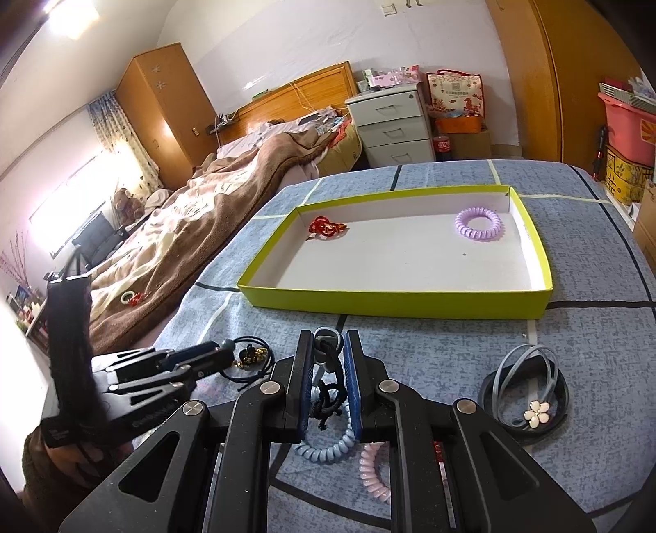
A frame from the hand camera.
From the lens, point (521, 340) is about 133 mm away.
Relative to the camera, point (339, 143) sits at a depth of 1157 mm.
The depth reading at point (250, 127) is 1877 mm.
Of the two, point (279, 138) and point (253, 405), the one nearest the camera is point (253, 405).
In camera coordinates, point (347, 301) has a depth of 194 mm.
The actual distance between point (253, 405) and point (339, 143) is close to 1302 mm.
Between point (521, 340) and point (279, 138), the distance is 1167 mm.
